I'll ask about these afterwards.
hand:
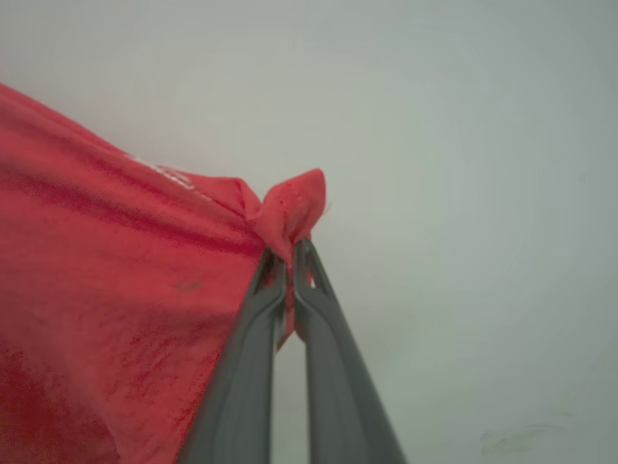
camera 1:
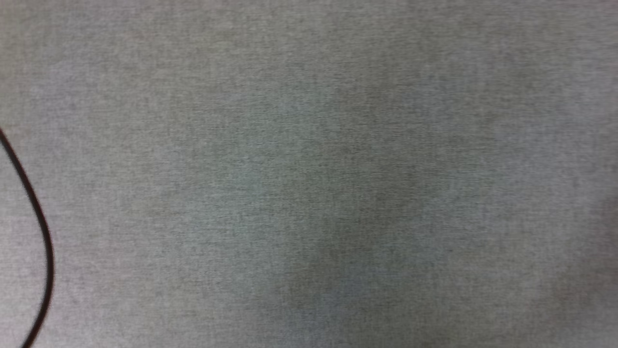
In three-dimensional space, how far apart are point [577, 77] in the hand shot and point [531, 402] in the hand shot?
Approximately 30.0 centimeters.
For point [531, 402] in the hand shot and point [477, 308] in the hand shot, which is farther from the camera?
That's point [531, 402] in the hand shot.
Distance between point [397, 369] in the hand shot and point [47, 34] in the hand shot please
About 37.4 centimeters apart.
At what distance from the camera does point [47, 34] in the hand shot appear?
Close to 18.1 centimeters.
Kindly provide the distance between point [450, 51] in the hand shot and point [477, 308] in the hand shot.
~20.4 centimeters
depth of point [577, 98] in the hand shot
Roughly 23.5 centimeters from the viewpoint.
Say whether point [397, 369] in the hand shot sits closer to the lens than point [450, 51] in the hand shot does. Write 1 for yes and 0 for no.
0
